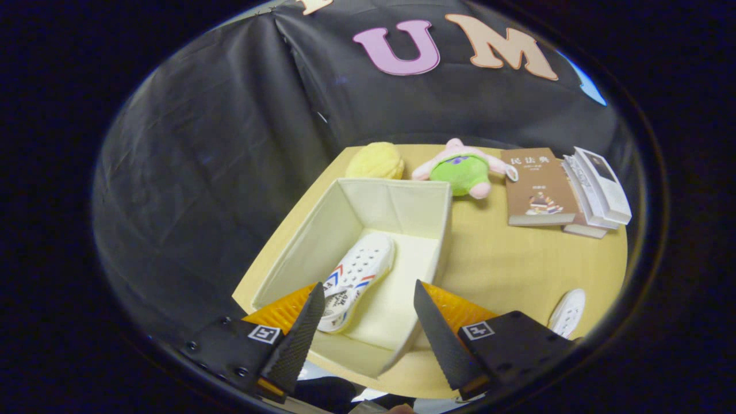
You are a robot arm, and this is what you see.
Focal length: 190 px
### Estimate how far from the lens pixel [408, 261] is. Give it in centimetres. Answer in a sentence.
From where the picture was taken, pixel [408, 261] is about 34.1 cm away.

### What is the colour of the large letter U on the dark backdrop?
Light purple

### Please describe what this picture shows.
A two-jawed gripper is positioned over an open bin holding a white shoe, with soft toys, books and another white shoe nearby.

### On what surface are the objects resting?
A light wooden table

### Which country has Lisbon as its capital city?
Portugal

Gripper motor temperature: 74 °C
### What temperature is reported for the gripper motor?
74 °C

